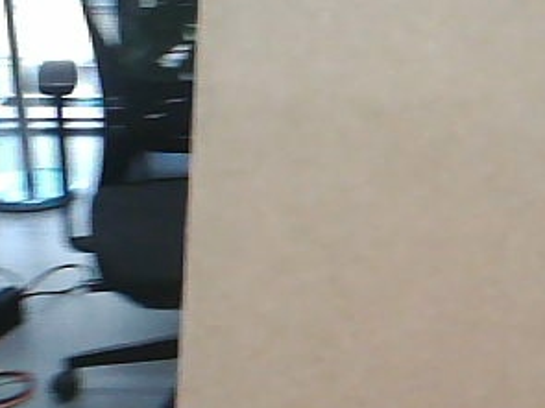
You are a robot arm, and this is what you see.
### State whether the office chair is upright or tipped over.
upright

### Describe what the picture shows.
A plain tan, cardboard-like surface fills most of the view, with a black office chair, some cables on a grey floor and a bright window behind it on the left.

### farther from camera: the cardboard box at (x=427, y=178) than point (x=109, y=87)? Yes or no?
no

